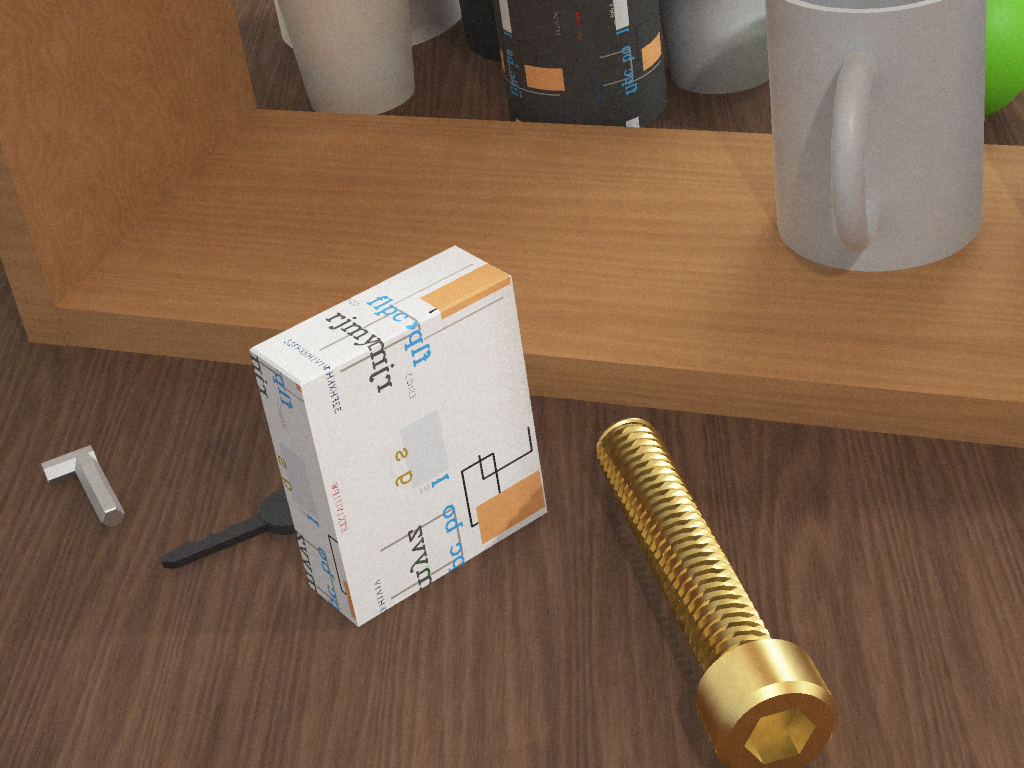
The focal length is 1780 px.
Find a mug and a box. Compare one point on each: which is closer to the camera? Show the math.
Mug: at (907, 128), depth: about 55.8 cm
Box: at (403, 430), depth: about 48.2 cm
Depths: 48.2 < 55.8
Closer: box
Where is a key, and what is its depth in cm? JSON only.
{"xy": [237, 533], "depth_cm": 53.8}
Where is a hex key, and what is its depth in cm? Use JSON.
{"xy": [89, 480], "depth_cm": 56.5}
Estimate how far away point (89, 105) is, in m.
0.648
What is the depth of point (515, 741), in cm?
45.6
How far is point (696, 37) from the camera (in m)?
0.735
